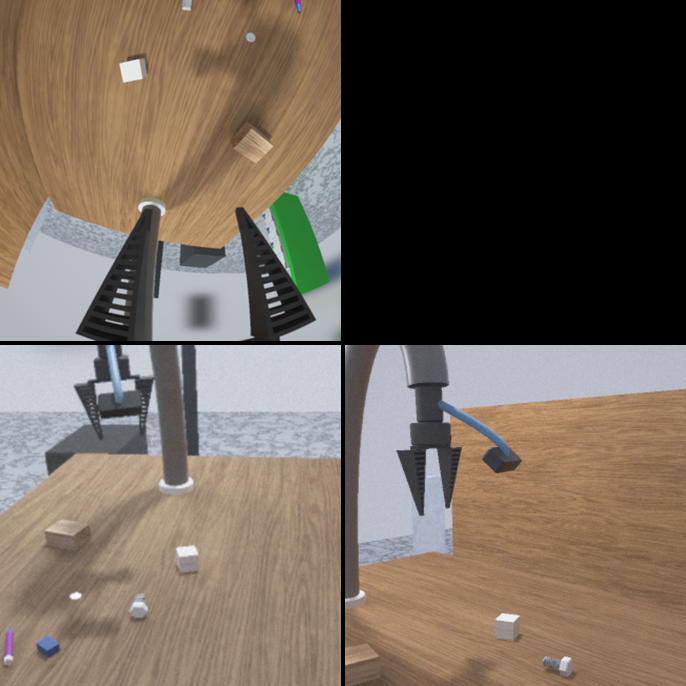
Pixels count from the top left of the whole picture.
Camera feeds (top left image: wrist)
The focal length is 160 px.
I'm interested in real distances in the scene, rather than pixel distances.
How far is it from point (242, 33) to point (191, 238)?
2.450 ft

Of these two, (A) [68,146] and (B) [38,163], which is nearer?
(A) [68,146]

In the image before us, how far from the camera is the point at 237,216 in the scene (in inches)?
4.81

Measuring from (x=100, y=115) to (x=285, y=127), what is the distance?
0.432 metres

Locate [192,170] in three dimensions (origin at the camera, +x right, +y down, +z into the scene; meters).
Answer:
(0.058, -0.001, 0.425)

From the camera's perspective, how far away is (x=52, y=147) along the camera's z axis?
415 mm

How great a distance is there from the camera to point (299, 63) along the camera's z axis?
8.14 inches

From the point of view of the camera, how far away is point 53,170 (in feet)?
1.591

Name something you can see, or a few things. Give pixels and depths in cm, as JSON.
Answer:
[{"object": "coin", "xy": [250, 37], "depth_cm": 20.0}, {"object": "block", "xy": [251, 143], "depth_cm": 31.3}, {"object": "cube", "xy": [133, 70], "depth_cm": 24.0}]

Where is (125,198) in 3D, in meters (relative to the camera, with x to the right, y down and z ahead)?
(-0.153, 0.094, 0.536)

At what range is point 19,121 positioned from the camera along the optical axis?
0.407m

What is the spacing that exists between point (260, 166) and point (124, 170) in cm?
37.6

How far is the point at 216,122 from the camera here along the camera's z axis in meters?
0.330

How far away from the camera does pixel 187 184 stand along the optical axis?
462 mm

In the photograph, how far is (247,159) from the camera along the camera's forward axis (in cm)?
38.5

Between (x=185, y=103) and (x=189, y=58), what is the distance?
0.092 metres

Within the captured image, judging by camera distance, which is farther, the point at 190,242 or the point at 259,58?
the point at 190,242

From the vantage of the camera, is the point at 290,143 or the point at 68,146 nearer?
the point at 290,143
